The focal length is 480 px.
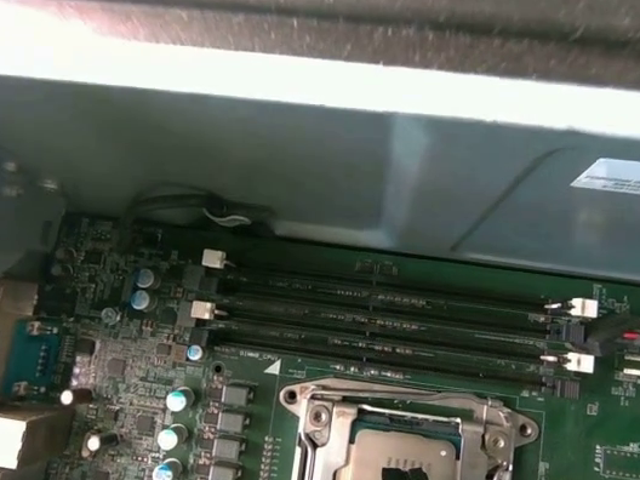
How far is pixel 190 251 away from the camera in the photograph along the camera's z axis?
0.685ft

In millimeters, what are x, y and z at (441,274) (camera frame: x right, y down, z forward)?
(50, 14, 195)

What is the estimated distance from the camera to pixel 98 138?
124 mm

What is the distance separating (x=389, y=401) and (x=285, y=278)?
2.58 inches

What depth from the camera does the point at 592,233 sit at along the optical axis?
132 millimetres

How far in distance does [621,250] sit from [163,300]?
17.4cm

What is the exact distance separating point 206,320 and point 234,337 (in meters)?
0.01

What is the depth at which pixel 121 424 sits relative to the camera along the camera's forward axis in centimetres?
19.7

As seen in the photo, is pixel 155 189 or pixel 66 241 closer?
pixel 155 189

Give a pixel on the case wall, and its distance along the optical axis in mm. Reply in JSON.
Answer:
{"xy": [320, 164], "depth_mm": 121}

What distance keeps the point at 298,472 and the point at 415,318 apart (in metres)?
0.07

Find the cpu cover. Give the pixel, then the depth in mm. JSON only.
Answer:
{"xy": [320, 435], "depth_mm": 185}

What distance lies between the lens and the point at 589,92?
5.2 centimetres

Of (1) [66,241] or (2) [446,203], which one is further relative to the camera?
(1) [66,241]

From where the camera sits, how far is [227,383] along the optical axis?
0.642ft

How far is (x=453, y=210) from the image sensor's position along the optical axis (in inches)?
5.12

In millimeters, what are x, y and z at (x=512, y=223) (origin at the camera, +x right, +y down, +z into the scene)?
(56, -5, 136)

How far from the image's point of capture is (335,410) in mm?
183

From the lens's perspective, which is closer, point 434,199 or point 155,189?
point 434,199
